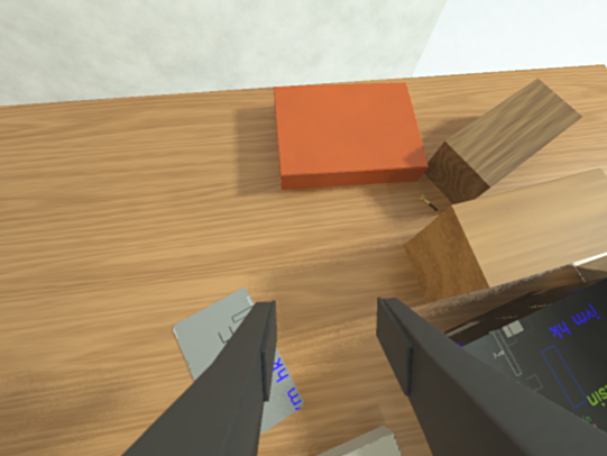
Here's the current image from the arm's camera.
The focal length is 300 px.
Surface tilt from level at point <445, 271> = 90°
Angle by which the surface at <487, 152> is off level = 0°
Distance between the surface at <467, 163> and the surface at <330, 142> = 10 centimeters
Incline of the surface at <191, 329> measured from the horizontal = 0°
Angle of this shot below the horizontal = 70°
